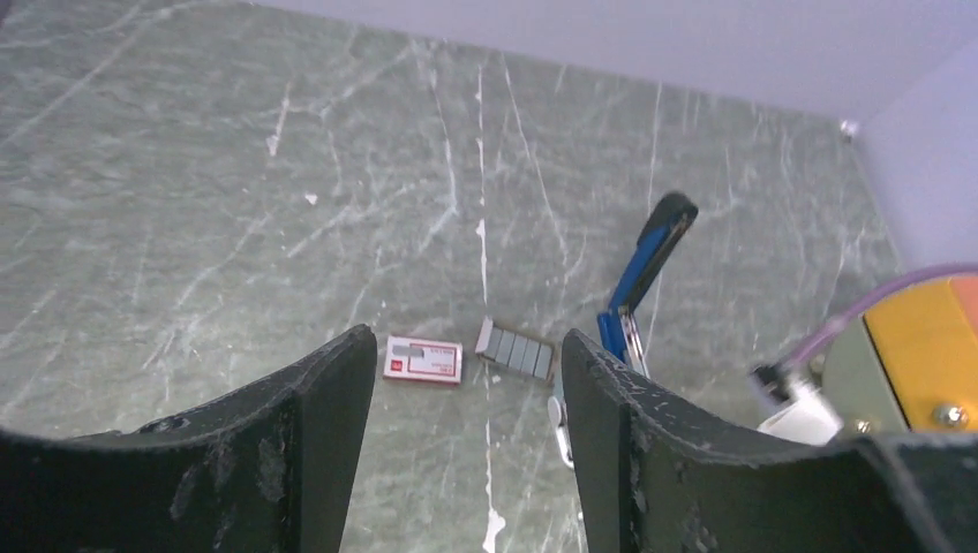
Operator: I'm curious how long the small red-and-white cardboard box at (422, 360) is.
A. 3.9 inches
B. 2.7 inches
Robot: B
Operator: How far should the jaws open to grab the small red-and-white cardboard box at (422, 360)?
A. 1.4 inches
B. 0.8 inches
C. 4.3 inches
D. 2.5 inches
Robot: A
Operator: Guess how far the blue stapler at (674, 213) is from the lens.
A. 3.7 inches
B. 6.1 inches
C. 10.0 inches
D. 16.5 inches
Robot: D
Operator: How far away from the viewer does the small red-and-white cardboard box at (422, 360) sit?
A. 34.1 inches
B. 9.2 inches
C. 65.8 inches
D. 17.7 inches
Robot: D
